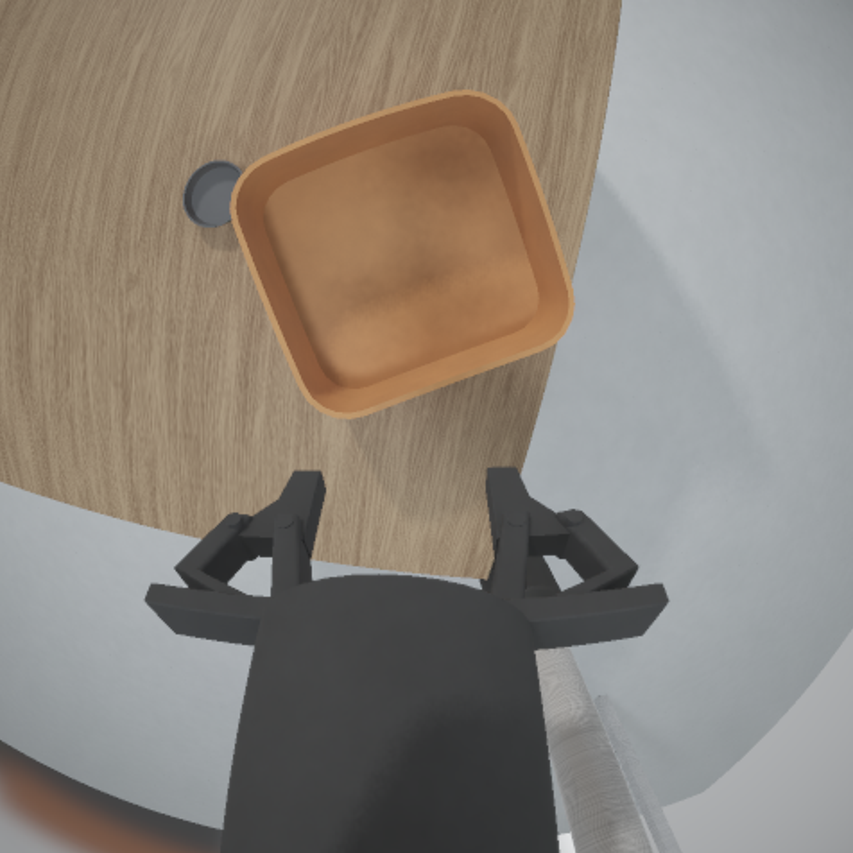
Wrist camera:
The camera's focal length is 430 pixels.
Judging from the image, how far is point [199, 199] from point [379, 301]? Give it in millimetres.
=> 185
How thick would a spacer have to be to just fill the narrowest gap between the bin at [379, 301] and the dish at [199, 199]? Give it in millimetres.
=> 12
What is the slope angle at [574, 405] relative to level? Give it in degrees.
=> 0
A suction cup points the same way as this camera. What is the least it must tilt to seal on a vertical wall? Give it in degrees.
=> 70
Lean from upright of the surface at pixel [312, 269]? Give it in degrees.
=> 90
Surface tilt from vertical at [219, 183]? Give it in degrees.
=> 90
